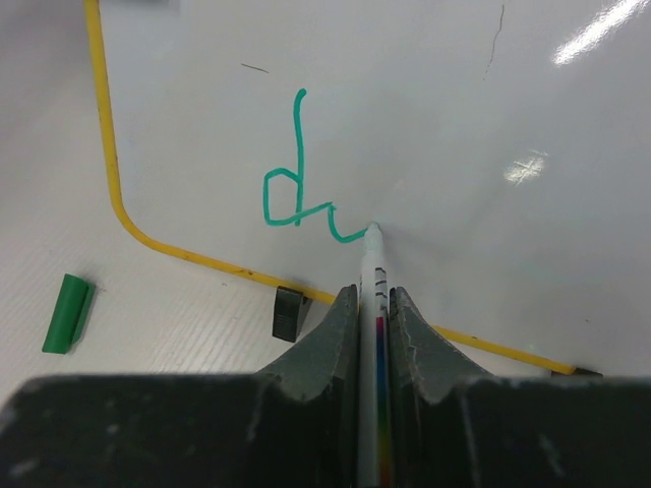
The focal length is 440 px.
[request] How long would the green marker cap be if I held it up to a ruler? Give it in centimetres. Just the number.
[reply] 4.0
